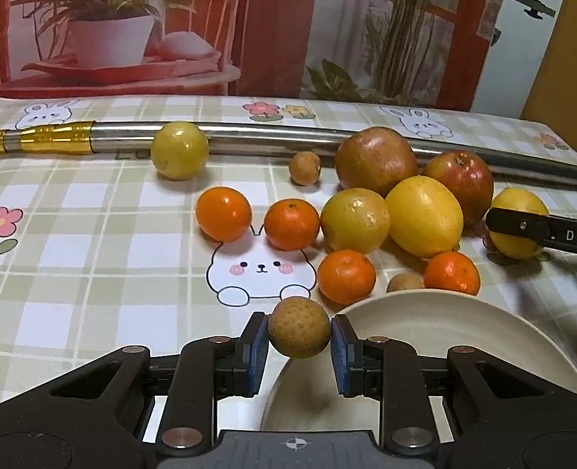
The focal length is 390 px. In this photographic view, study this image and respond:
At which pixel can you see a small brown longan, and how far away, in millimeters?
[300,327], 132 millimeters

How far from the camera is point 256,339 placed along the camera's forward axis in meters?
0.12

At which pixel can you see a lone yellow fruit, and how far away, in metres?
[179, 151], 0.271 metres

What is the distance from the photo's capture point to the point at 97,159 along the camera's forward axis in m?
0.30

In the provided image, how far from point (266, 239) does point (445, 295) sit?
12.1 cm

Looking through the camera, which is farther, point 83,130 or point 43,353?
point 83,130

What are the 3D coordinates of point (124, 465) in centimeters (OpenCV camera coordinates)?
(-2.6, 3.7, 5.1)

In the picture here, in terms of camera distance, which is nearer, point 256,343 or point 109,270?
point 256,343

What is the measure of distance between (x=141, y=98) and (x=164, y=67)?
173mm

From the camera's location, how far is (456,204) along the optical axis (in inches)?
9.60

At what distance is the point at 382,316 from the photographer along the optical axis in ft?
0.66

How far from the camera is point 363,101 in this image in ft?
2.18

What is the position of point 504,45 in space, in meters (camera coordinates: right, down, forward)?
(0.552, -0.487, 0.811)

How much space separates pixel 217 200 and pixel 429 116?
1.141ft

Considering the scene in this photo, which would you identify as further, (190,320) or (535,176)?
(535,176)

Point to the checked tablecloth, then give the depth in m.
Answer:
(43,284), 0.205 m

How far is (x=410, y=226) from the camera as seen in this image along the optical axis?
0.798 ft

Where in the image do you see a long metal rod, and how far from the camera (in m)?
(279, 135), 0.319 m

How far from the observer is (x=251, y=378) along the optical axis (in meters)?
0.10

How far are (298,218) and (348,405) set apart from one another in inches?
4.59

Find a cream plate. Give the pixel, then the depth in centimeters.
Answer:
(441, 326), 20.7 centimeters

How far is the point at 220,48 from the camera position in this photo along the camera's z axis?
55.1cm
